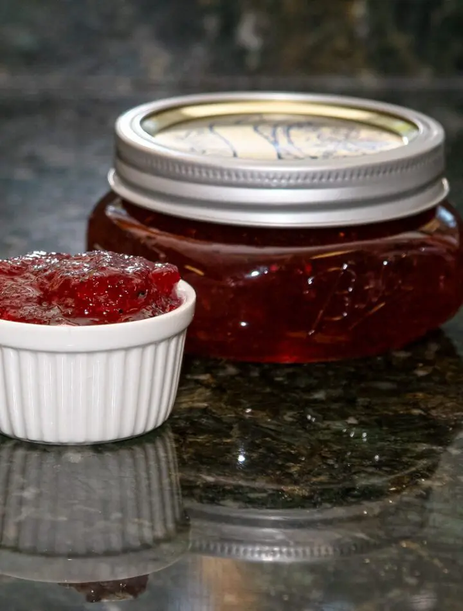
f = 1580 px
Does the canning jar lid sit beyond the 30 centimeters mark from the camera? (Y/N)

Y

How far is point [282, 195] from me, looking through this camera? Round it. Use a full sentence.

In camera coordinates, point [282, 195] has a depth of 41 centimeters.

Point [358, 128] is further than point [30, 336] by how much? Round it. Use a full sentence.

The depth of point [358, 128] minus the depth of point [30, 336] comes out to 11 centimeters.

